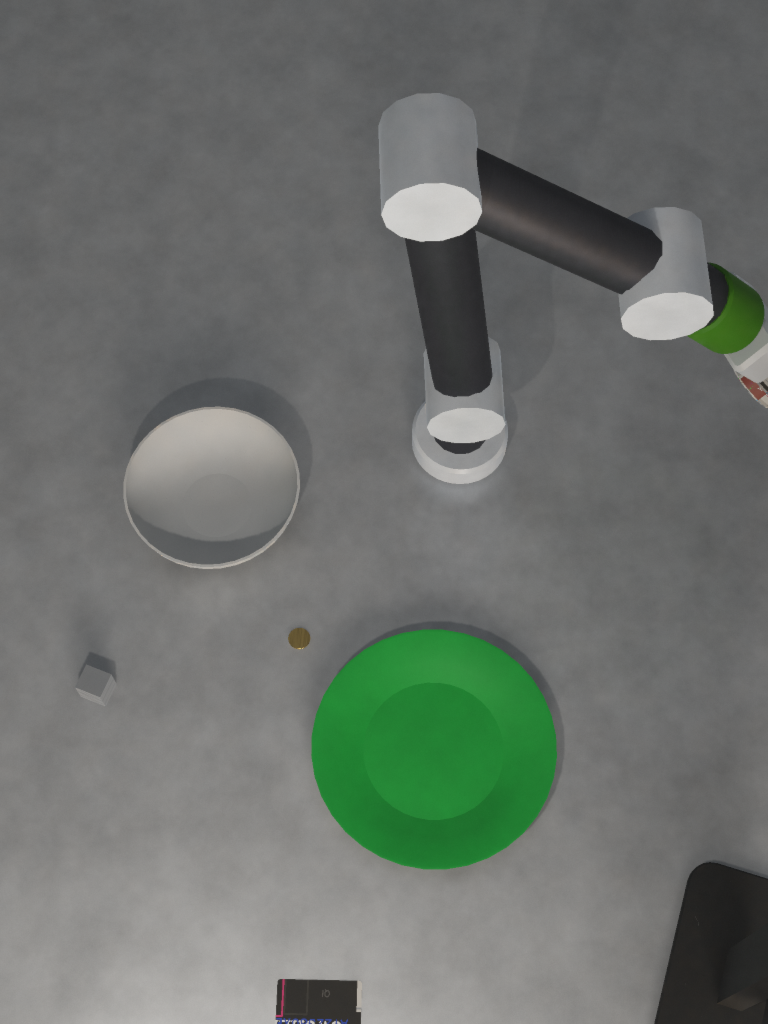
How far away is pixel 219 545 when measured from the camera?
1.73 m

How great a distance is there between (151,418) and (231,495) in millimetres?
143

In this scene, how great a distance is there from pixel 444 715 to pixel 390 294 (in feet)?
1.77

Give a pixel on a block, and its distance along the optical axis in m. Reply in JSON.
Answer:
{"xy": [95, 685], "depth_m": 1.628}

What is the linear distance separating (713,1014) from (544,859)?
0.23m

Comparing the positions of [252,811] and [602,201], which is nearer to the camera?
[252,811]

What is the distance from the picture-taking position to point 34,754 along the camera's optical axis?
163.4 centimetres

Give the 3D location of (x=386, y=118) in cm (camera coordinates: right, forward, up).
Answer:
(0.2, 129.1, 33.6)

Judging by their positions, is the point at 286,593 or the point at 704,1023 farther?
the point at 286,593

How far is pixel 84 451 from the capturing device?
5.841ft

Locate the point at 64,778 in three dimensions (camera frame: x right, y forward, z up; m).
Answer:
(-0.343, 1.623, -0.286)

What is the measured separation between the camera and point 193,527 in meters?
1.74

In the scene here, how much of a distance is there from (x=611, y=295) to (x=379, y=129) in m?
0.63

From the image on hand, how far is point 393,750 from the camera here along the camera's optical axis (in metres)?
1.63

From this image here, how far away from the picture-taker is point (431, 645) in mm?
1664

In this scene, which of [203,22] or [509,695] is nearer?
[509,695]

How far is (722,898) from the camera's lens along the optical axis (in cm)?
155.9

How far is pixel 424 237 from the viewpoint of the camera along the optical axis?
1.31 metres

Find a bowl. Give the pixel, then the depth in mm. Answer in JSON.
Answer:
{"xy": [211, 487], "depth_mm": 1756}
